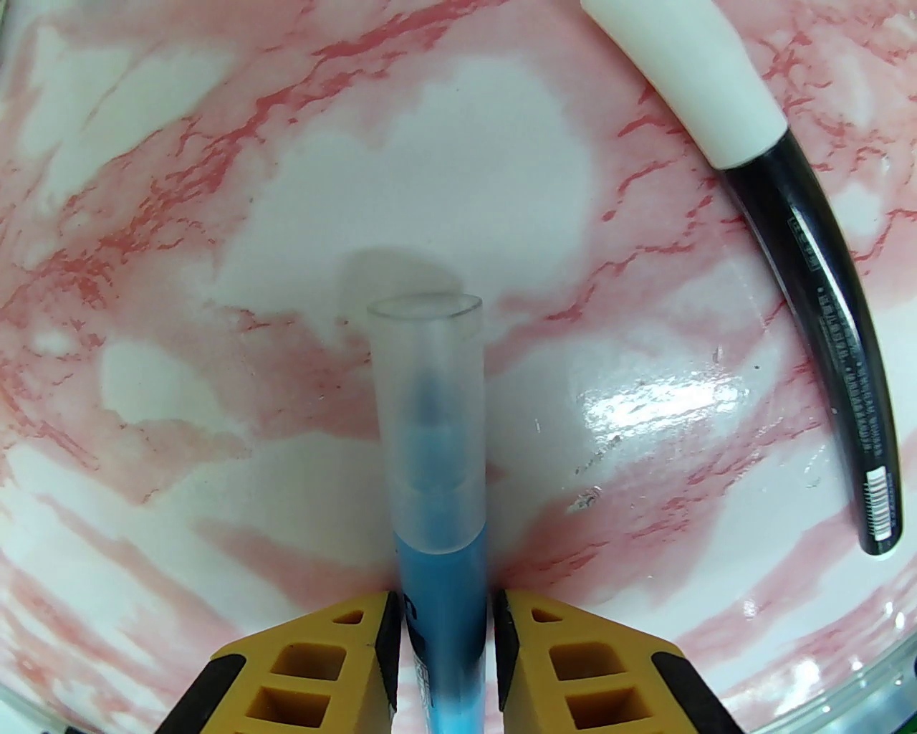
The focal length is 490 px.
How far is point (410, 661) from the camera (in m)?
0.098
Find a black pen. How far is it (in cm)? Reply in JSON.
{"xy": [683, 44], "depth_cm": 4.4}
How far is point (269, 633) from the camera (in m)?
0.070
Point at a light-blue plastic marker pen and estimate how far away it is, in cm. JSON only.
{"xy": [428, 350], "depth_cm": 6.5}
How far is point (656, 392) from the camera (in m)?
0.074
